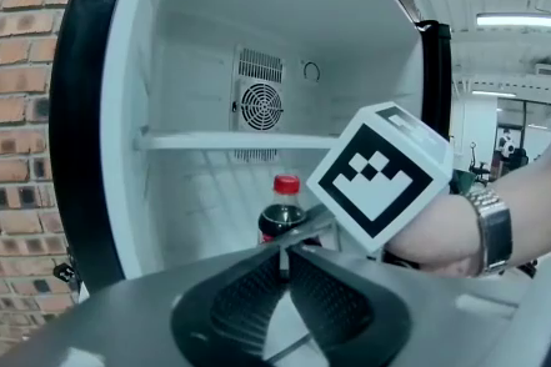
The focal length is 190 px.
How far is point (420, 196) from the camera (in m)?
0.088
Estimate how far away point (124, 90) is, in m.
0.066
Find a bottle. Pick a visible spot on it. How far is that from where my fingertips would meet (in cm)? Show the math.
Where the fingertips would meet: at (297, 243), depth ≈ 11.0 cm
Bottle: at (282, 215), depth ≈ 20.4 cm
Forward = object depth − fingertip depth = 20.4 − 11.0 = 9.4 cm
Right of the fingertips ≈ -1.0 cm
Down from the fingertips ≈ 1.2 cm
Distance = √(forward² + right² + down²) = √(9.4² + (-1.0)² + 1.2²) = 9.5 cm
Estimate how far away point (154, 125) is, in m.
0.228
